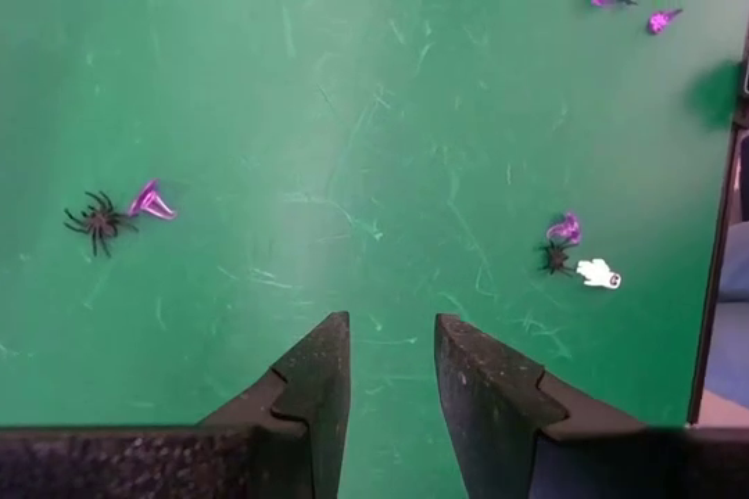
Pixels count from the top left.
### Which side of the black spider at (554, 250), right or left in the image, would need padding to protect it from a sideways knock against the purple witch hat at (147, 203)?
left

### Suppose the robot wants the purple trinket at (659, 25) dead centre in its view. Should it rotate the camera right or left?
right

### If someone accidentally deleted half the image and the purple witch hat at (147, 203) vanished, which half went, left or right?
left

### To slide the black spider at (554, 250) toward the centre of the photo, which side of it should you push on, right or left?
right

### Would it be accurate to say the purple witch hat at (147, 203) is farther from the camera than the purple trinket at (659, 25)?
no

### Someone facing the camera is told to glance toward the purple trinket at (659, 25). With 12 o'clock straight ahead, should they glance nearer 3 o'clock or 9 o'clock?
9 o'clock

